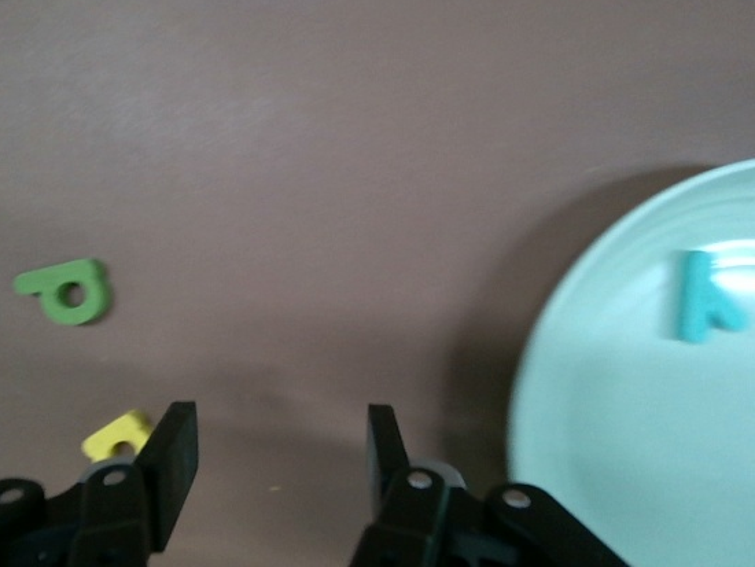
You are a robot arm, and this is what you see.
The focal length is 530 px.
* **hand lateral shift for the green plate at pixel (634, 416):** Right by 13.2 cm
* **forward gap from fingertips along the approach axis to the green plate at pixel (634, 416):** 3.5 cm
